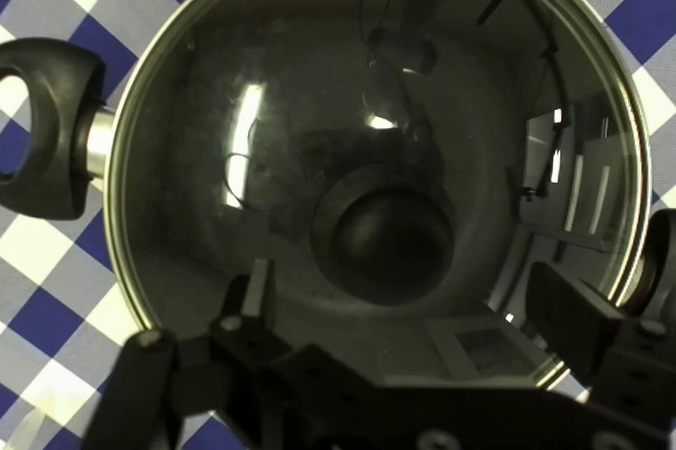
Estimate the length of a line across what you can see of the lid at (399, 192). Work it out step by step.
True span ≈ 24.6 cm
Opposite edges: (109, 192), (644, 192)
Apparent span = 644 - 109 = 535 px
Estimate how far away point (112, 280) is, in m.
0.340
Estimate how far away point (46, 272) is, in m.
0.338
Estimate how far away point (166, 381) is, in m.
0.095
